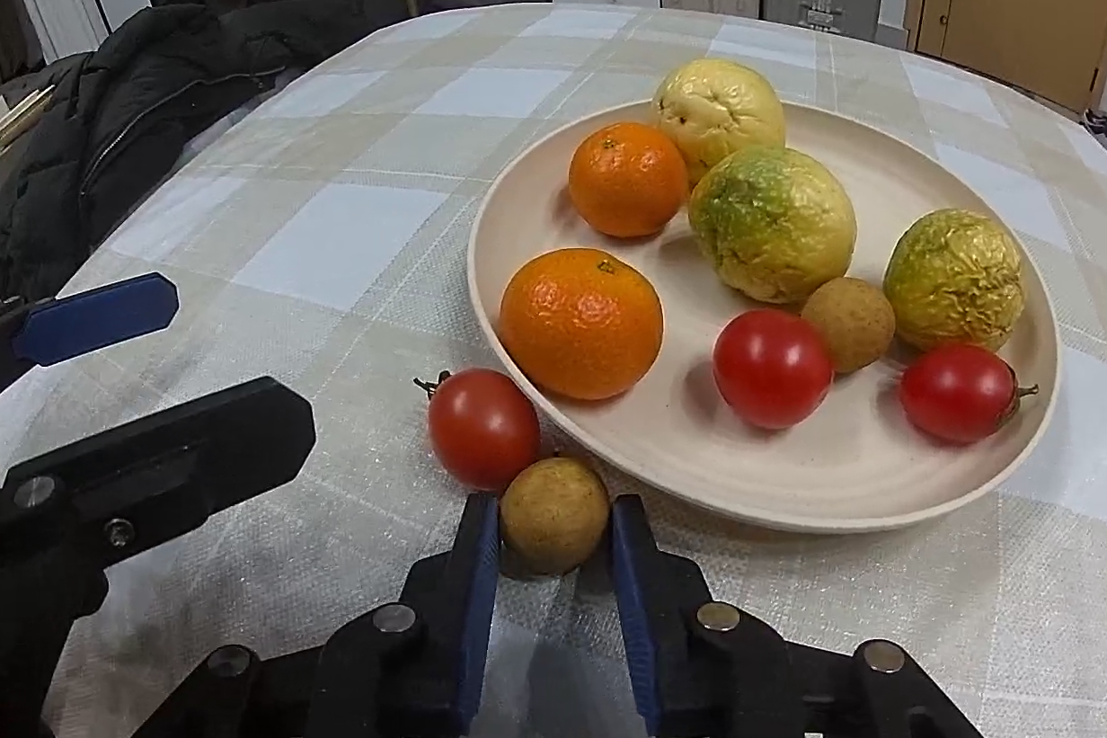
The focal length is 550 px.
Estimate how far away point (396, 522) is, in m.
0.14
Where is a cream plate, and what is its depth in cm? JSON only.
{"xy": [841, 496], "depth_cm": 12.2}
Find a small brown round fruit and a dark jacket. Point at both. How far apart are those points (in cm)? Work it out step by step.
Small brown round fruit: pixel (555, 516), depth ≈ 11.1 cm
Dark jacket: pixel (149, 119), depth ≈ 48.2 cm
Gap across the image ≈ 60.2 cm
Depth gap = 48.2 - 11.1 = 37.1 cm
Distance = √(gap across the image² + depth gap²) = √(60.2² + 37.1²) = 70.7 cm
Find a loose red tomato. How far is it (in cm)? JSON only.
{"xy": [483, 429], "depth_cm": 12.4}
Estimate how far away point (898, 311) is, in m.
0.14
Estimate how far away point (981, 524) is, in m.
0.12
